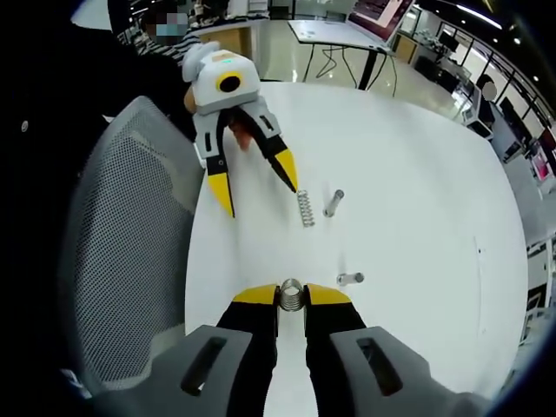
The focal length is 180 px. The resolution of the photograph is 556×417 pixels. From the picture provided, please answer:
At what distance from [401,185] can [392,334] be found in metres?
0.258

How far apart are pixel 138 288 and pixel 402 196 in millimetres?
445

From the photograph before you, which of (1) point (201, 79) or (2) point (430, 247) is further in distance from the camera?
(2) point (430, 247)

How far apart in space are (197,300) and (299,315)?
0.139 metres

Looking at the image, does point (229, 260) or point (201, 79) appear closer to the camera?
point (201, 79)

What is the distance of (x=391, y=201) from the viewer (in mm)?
280

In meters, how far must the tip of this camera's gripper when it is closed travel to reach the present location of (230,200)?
0.112

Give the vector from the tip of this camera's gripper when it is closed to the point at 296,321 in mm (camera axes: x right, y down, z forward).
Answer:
(12, 85, 76)

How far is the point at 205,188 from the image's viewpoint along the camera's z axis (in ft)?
0.926

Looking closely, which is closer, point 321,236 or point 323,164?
point 321,236

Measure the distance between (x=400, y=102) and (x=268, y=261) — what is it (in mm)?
586

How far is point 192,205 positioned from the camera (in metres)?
0.300

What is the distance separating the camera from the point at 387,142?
13.46 inches

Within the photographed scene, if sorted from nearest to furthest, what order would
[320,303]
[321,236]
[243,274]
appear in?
[320,303] < [243,274] < [321,236]

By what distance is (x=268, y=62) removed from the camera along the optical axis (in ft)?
6.559

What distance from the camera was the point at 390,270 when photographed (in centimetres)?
22.9

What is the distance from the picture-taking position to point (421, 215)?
0.882ft

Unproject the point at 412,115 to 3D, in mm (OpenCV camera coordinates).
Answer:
(384, -274, 405)

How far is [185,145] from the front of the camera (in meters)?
0.277

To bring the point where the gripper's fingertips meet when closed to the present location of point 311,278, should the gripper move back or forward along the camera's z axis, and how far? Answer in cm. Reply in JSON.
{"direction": "forward", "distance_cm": 10.1}

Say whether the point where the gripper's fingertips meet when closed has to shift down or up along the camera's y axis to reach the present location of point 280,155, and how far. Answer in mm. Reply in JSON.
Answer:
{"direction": "up", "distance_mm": 119}

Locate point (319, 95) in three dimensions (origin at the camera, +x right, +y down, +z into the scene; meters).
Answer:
(0.089, -0.284, 0.405)

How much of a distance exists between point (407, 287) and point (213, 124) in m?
0.350

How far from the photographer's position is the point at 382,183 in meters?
0.294

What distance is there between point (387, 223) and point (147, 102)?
16.16 inches

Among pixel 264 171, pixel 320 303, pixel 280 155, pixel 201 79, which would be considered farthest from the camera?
pixel 264 171

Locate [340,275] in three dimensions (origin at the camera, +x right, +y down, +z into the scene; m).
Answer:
(0.075, 0.094, 0.227)
